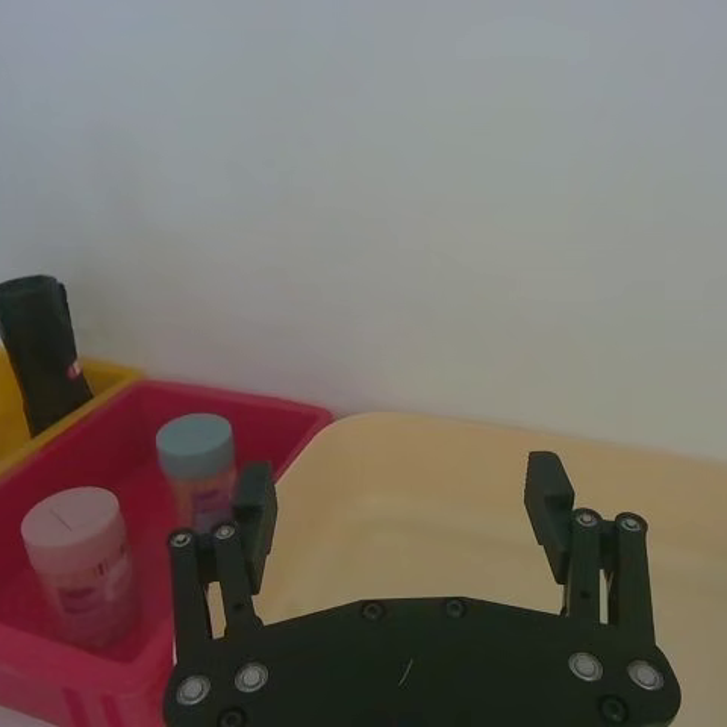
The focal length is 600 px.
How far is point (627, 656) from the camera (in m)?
0.105
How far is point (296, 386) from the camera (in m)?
0.469
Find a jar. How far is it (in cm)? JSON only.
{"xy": [73, 533], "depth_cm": 30.9}
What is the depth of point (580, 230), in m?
0.353
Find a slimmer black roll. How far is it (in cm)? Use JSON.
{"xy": [29, 306], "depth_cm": 41.3}
